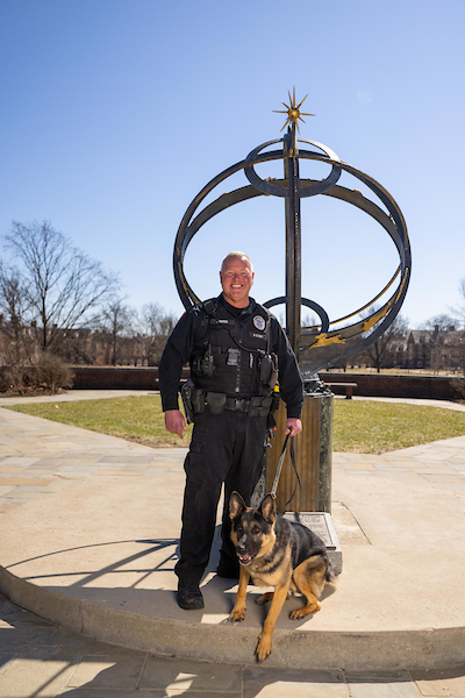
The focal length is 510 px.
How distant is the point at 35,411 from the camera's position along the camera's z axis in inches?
611

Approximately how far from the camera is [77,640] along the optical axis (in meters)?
3.06

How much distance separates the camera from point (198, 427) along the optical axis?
334 centimetres

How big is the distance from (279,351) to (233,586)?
1.62 metres

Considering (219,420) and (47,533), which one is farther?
(47,533)

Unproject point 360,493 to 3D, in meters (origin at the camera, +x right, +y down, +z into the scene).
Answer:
(1.49, 1.68, 5.93)

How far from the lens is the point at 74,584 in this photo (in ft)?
11.0

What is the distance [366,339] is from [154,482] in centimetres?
326

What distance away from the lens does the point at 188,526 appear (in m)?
3.28

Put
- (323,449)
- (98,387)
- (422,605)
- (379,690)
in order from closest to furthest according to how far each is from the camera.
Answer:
(379,690) → (422,605) → (323,449) → (98,387)

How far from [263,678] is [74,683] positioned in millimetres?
971

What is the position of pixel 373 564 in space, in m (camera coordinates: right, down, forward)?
(1.04, 1.59, 3.78)

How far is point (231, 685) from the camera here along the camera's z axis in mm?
2617

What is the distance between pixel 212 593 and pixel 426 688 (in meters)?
1.33

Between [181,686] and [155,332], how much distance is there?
70015 millimetres

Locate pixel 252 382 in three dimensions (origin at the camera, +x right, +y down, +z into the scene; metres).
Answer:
(0.13, 0.22, 3.37)

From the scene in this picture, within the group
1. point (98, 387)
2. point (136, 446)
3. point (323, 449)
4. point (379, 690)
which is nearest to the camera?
point (379, 690)

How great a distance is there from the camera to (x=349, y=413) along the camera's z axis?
15844 millimetres

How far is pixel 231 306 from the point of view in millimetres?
3498

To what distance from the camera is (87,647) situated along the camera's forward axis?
9.80 feet

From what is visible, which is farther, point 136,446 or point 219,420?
point 136,446

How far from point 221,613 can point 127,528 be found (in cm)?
168
